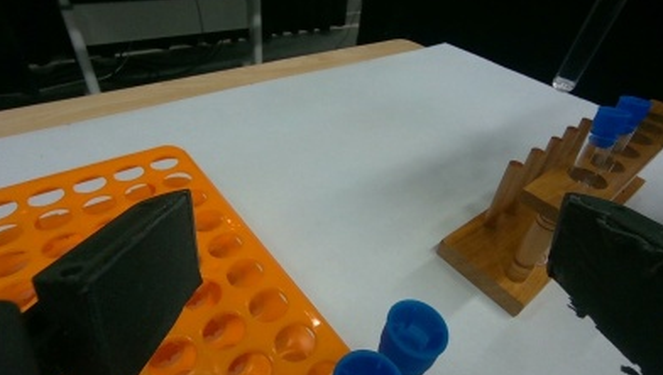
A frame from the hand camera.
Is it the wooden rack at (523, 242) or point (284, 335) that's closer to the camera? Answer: Point (284, 335).
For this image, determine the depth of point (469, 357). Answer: 21.2 centimeters, roughly.
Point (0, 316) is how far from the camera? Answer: 4.6 centimeters.
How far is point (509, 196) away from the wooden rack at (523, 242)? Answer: 5.1 centimeters
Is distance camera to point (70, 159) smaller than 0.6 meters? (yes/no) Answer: Yes
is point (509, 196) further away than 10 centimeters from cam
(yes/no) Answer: Yes
